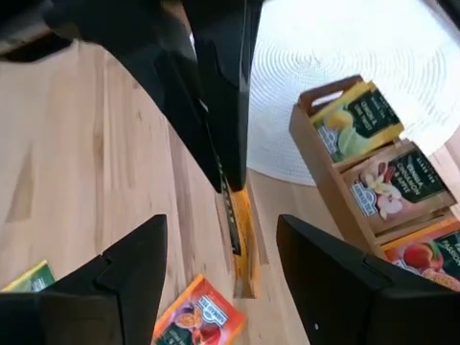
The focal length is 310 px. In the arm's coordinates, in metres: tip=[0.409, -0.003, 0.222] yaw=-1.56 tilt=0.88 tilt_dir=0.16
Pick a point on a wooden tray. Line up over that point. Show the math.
Wooden tray: pixel (336, 177)
Going straight down, the gripper lands at: (249, 303)
Offset right in the image ≈ 0.092 m
Offset up in the image ≈ 0.105 m
Image right, in the arm's axes = (cos(yaw), sin(yaw)) = (cos(-1.56), sin(-1.56)) = (0.011, -1.000)
Image up, in the arm's axes = (-sin(yaw), cos(yaw)) = (1.000, 0.011)
Move = offset right · image right + offset up · image up = 0.092 · (0.011, -1.000) + 0.105 · (1.000, 0.011) = (0.106, -0.091) m
New position = tip + move = (0.409, -0.003) + (0.106, -0.091) = (0.515, -0.094) m
Length of the move = √(0.106² + (-0.091)²) = 0.140 m
Already lined up (within 0.02 m)? 0.140 ≥ 0.02, so no
